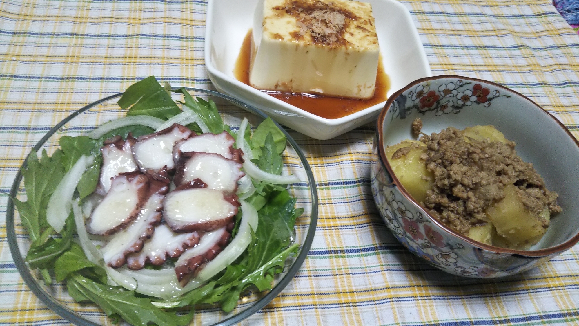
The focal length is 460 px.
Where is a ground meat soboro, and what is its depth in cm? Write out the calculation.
Position in the image: (478, 179)
Endpoints: (427, 169), (557, 195)
Apparent span = √((557 - 427)² + (195 - 169)²) = 133 px
Actual span ≈ 7.3 cm
Depth = focal length · actual span / apparent span = 460 · 7.3 / 133 = 25.2 cm
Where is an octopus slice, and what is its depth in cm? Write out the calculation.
Position in the image: (136, 227)
Endpoints: (109, 265), (168, 180)
Apparent span = √((168 - 109)² + (265 - 180)²) = 103 px
Actual span ≈ 5.2 cm
Depth = focal length · actual span / apparent span = 460 · 5.2 / 103 = 23.2 cm
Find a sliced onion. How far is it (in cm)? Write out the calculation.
Position in the image: (230, 249)
Endpoints: (188, 291), (256, 210)
Apparent span = √((256 - 188)² + (291 - 210)²) = 106 px
Actual span ≈ 5.3 cm
Depth = focal length · actual span / apparent span = 460 · 5.3 / 106 = 23.0 cm
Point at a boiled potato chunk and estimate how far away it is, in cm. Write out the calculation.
Position in the image: (411, 167)
Endpoints: (400, 142), (424, 200)
Apparent span = √((424 - 400)² + (200 - 142)²) = 63 px
Actual span ≈ 3.5 cm
Depth = focal length · actual span / apparent span = 460 · 3.5 / 63 = 25.6 cm
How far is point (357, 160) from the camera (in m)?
0.317
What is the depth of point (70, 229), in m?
0.233
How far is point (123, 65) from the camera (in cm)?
36.2
